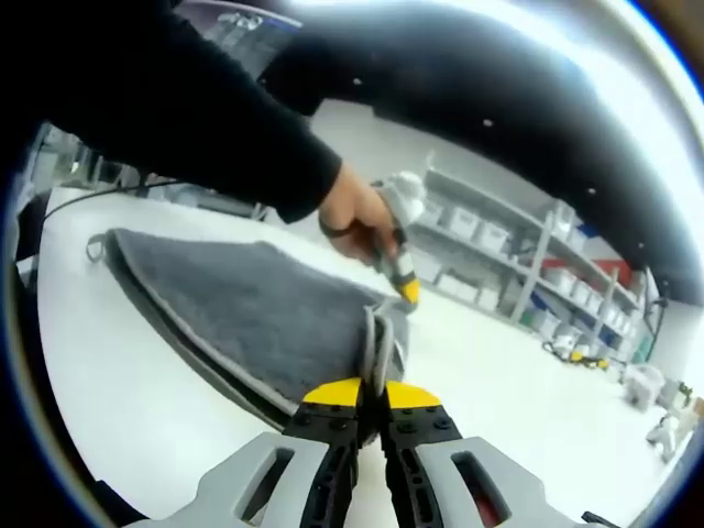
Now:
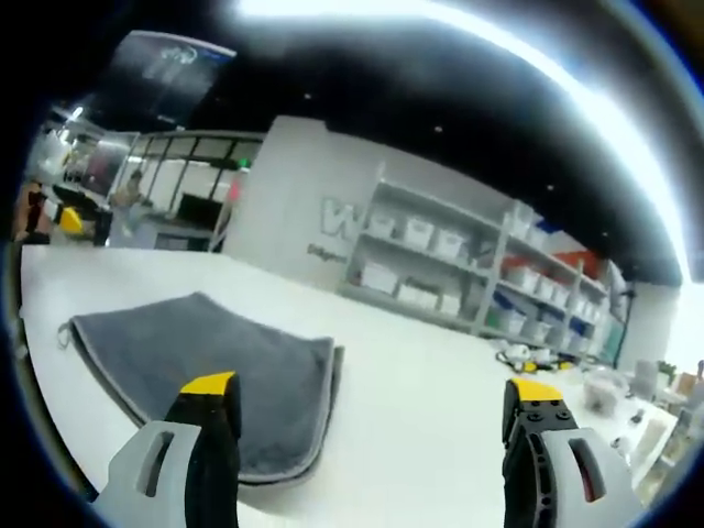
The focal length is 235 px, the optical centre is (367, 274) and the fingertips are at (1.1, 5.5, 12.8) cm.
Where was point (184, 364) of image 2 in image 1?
[250, 299]
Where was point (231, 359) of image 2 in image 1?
[302, 300]
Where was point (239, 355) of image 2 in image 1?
[309, 298]
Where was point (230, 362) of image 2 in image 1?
[301, 303]
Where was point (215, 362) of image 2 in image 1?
[285, 302]
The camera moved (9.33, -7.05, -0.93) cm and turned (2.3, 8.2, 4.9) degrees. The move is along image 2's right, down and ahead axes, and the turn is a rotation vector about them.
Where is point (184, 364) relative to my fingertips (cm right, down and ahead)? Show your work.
Same point in image 1: (250, 299)
Lens distortion: too large to triangulate
Depth ~ 20.7 cm
Right of the camera ~ -22.7 cm
Down from the camera ~ 11.2 cm
Offset = (right, down, depth) - fingertips = (-22.7, 11.2, 20.7) - (1.1, 5.5, 12.8) = (-23.8, 5.7, 7.9) cm
If I closed now, would that point be between the fingertips? no
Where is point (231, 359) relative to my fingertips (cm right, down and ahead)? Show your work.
Same point in image 1: (302, 300)
Lens distortion: too large to triangulate
Depth ~ 27.6 cm
Right of the camera ~ -19.3 cm
Down from the camera ~ 12.1 cm
Offset = (right, down, depth) - fingertips = (-19.3, 12.1, 27.6) - (1.1, 5.5, 12.8) = (-20.4, 6.6, 14.8) cm
If I closed now, would that point be between the fingertips? no
